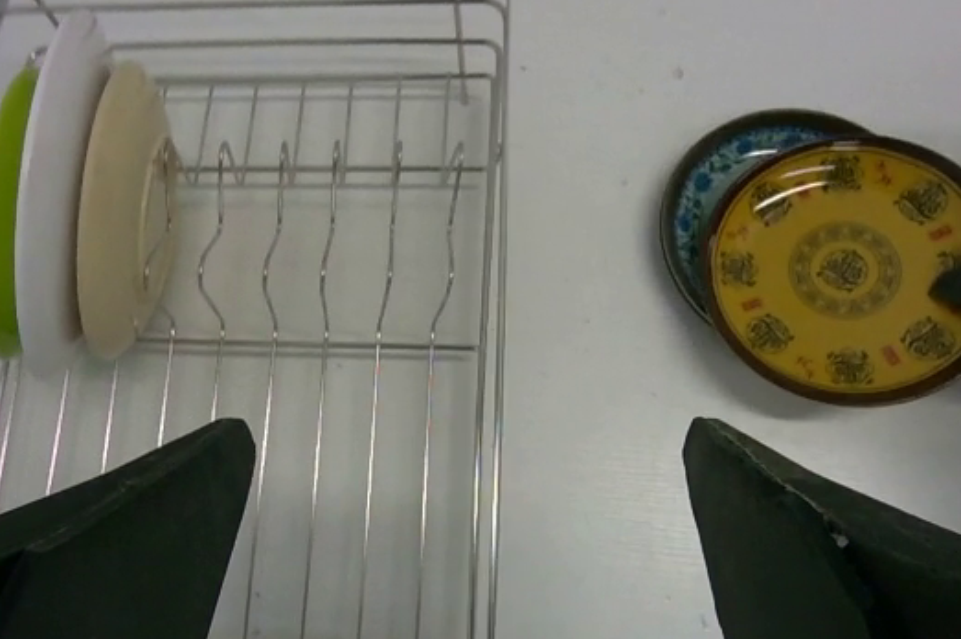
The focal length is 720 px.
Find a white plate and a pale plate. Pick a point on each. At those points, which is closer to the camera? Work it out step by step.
White plate: at (76, 65), depth ≈ 30.5 cm
Pale plate: at (129, 175), depth ≈ 33.6 cm
Comparison: 30.5 < 33.6
Closer to the camera: white plate
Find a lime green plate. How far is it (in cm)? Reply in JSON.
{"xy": [2, 156], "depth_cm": 31.6}
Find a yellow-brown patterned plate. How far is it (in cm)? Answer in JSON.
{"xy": [831, 239], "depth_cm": 40.1}
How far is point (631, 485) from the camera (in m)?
0.39
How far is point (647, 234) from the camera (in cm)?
42.8
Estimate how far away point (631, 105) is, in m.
0.45
